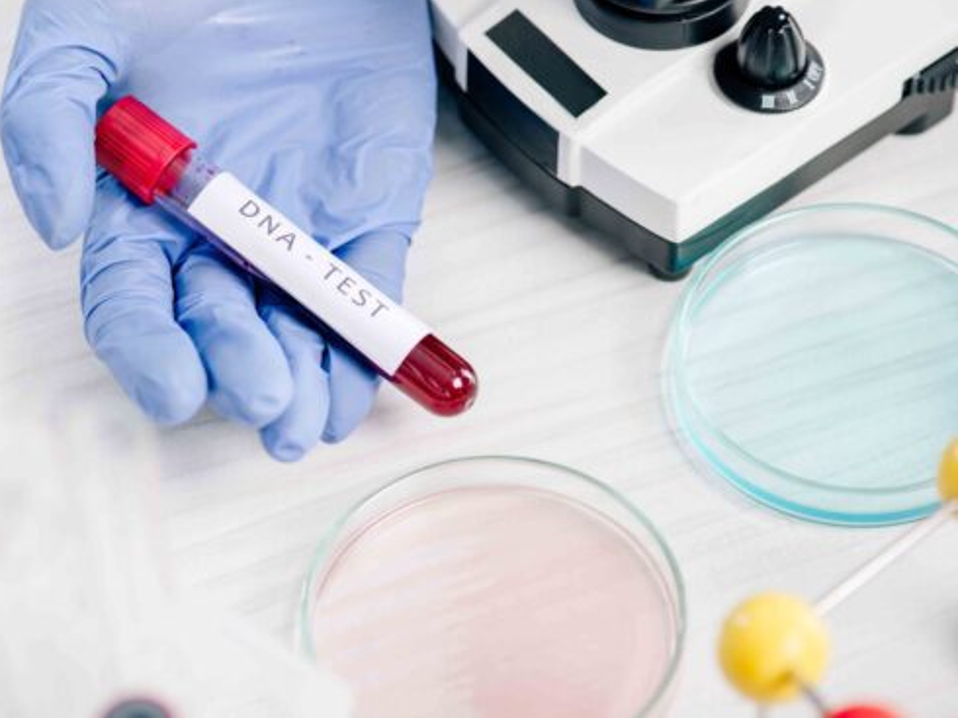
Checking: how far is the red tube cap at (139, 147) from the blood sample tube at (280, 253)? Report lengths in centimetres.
About 4.4 cm
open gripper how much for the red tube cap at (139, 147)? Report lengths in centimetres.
About 1.8 cm
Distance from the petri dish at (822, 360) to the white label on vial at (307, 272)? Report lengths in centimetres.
About 11.8 cm
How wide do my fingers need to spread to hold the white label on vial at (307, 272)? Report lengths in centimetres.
About 1.3 cm
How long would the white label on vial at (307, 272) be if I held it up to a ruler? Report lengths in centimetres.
About 5.9 cm
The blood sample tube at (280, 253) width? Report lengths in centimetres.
About 1.5 cm
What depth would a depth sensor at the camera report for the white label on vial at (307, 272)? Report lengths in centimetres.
About 62.3 cm
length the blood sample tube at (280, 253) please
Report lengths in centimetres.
About 10.6 cm
